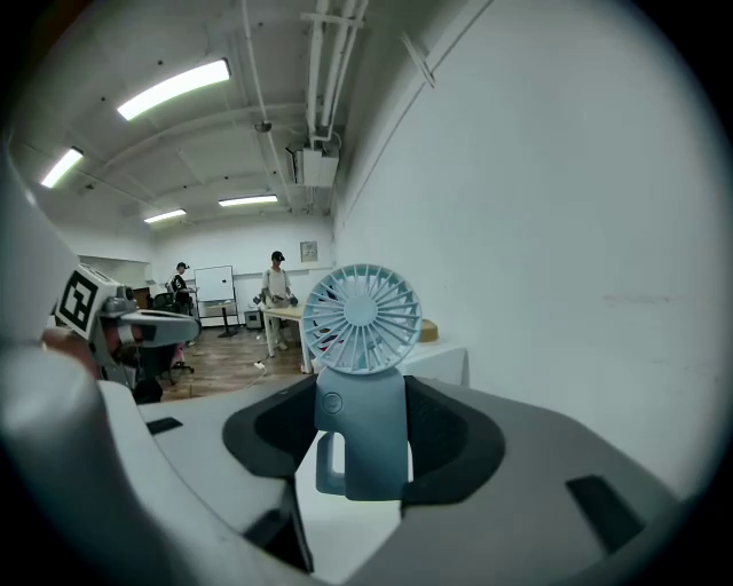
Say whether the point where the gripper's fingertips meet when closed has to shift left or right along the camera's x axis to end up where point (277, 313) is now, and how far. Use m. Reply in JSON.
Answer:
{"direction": "left", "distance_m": 1.207}

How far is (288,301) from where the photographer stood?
289.8 centimetres

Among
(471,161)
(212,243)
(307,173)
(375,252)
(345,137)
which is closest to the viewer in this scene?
(471,161)

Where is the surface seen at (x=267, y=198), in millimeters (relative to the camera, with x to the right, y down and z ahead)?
(-2052, -1888, 3085)

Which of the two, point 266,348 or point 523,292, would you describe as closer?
point 523,292

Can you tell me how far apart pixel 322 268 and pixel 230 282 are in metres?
2.664

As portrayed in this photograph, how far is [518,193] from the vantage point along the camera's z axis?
1.253 ft

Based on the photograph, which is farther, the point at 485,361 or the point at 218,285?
the point at 218,285

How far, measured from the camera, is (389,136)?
3.528 ft

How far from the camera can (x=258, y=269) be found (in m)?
4.426

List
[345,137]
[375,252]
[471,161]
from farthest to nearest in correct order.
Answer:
[345,137] > [375,252] > [471,161]

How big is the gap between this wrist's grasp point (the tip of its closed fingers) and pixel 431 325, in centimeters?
64.3

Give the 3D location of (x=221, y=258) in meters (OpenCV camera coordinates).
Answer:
(-4.110, -0.893, 4.065)

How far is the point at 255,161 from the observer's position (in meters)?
2.578

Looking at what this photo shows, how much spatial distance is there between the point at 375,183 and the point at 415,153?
2.344ft

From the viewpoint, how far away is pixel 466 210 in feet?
1.943

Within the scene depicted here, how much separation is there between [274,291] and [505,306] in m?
3.090

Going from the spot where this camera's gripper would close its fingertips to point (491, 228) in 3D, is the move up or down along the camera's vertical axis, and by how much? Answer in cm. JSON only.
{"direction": "up", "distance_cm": 26.2}

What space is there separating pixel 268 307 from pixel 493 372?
3.085 m

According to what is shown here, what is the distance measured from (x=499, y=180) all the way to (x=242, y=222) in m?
5.699

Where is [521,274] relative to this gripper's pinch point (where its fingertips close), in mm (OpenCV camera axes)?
(472, -99, 312)

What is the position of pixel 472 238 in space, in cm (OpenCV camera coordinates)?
(40.3, -19.4, 58.9)

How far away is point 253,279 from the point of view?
4.396 m

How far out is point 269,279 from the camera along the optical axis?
279.4cm

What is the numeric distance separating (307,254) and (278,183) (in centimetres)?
206.0

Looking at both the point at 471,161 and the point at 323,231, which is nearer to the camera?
the point at 471,161

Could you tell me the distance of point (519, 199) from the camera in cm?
38.4
